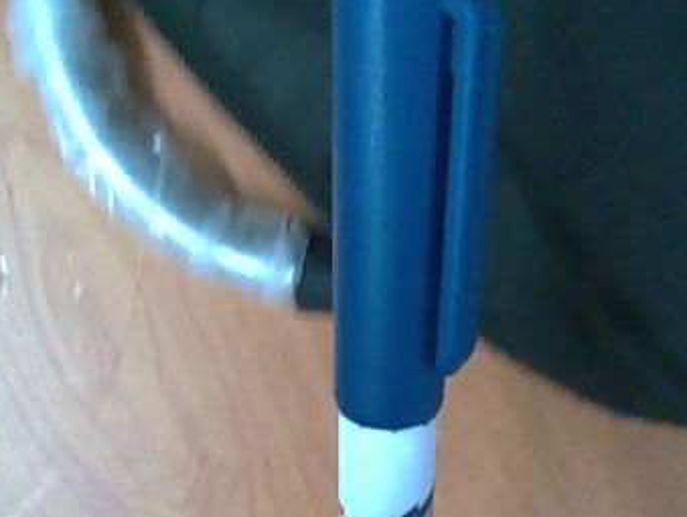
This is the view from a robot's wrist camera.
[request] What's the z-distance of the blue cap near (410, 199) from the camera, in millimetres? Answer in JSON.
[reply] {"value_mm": 66}
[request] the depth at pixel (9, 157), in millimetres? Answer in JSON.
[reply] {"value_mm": 201}
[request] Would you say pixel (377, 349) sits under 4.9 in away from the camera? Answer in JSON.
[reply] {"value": true}
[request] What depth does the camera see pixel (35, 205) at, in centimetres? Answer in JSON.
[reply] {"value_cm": 20.1}
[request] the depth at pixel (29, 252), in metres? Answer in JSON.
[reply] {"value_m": 0.202}
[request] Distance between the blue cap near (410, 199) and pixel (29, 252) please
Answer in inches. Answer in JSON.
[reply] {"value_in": 6.3}
